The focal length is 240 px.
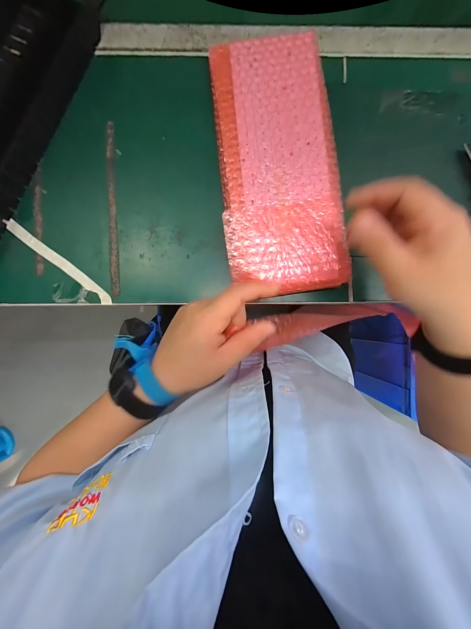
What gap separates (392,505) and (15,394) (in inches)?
63.06

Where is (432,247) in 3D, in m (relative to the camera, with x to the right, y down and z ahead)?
(0.141, -0.048, 0.175)

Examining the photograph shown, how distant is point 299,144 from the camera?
0.27 metres

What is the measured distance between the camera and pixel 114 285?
0.28m

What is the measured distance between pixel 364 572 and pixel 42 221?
0.41 meters

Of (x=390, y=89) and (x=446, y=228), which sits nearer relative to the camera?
(x=446, y=228)

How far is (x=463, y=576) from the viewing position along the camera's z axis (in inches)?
4.57

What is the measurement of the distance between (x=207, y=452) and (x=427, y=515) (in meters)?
0.13

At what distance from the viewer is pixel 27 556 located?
0.14 meters

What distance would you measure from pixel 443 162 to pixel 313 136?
159mm

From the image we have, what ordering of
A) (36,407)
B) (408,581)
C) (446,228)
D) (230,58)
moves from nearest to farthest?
(408,581) → (446,228) → (230,58) → (36,407)

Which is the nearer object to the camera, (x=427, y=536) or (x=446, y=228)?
(x=427, y=536)

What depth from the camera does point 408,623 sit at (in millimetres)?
106

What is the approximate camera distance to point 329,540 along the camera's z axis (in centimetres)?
13.1

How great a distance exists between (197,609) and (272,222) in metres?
0.28

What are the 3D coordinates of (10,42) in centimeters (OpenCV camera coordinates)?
(-26.6, -32.1, 28.7)

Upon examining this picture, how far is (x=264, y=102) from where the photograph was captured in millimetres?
271

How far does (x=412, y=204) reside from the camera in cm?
17.9

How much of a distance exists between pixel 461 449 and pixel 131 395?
1.039ft

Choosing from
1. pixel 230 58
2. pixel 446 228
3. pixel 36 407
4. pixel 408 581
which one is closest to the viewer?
pixel 408 581

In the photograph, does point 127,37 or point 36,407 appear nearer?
point 127,37

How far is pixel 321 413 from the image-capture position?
186mm

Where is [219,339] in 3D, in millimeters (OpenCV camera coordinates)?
(-14, 22, 210)
